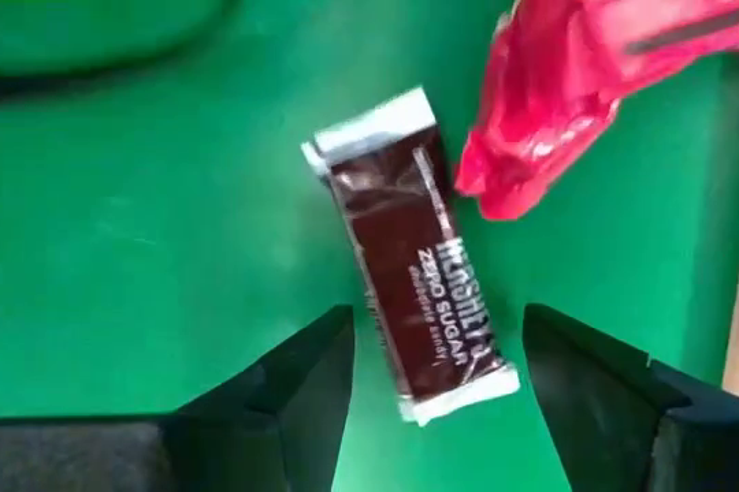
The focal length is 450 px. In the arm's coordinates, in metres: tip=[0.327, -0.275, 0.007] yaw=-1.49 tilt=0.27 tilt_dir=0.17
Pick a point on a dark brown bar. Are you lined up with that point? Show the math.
Dark brown bar: pixel (418, 294)
Going straight down, the gripper lands at: (446, 322)
Gap right in the image ≈ -0.006 m
Gap up in the image ≈ 0.008 m
Image right, in the arm's axes = (cos(yaw), sin(yaw)) = (cos(-1.49), sin(-1.49)) = (0.081, -0.997)
Image up, in the arm's axes = (-sin(yaw), cos(yaw)) = (0.997, 0.081)
Move = gap right × image right + gap up × image up = -0.006 × (0.081, -0.997) + 0.008 × (0.997, 0.081) = (0.007, 0.007) m
Target = tip + move = (0.327, -0.275) + (0.007, 0.007) = (0.334, -0.268) m
Length of the move = √(0.007² + 0.007²) = 0.010 m
Lined up (within 0.02 m)? 0.010 < 0.02, so yes
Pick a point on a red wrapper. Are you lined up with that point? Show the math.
Red wrapper: pixel (582, 96)
Going straight down, the gripper lands at: (446, 322)
Gap right in the image ≈ 0.023 m
Gap up in the image ≈ 0.048 m
Image right, in the arm's axes = (cos(yaw), sin(yaw)) = (cos(-1.49), sin(-1.49)) = (0.081, -0.997)
Image up, in the arm's axes = (-sin(yaw), cos(yaw)) = (0.997, 0.081)
Move = gap right × image right + gap up × image up = 0.023 × (0.081, -0.997) + 0.048 × (0.997, 0.081) = (0.050, -0.019) m
Target = tip + move = (0.327, -0.275) + (0.050, -0.019) = (0.377, -0.294) m
Length of the move = √(0.050² + (-0.019)²) = 0.053 m
Lined up (within 0.02 m)? 0.053 ≥ 0.02, so no
